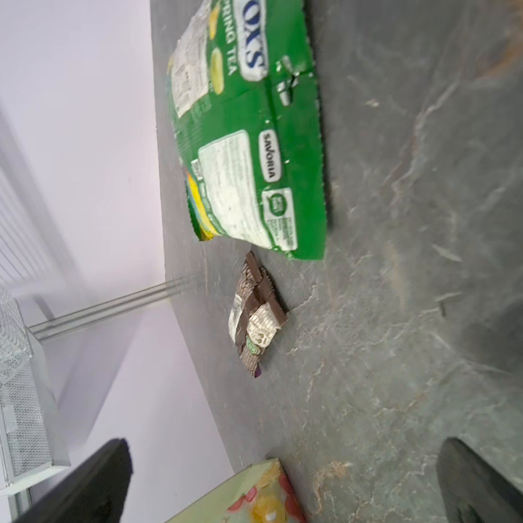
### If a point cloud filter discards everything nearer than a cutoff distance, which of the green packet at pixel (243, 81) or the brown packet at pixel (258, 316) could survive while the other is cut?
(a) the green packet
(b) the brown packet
b

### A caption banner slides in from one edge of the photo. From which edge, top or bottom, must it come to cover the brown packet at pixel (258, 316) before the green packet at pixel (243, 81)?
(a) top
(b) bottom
b

